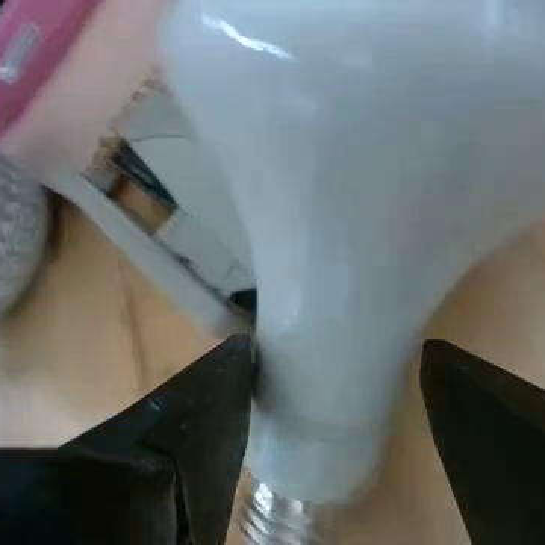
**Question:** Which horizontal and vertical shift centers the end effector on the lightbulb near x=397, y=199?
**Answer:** 0.010 meters right; 0.040 meters up.

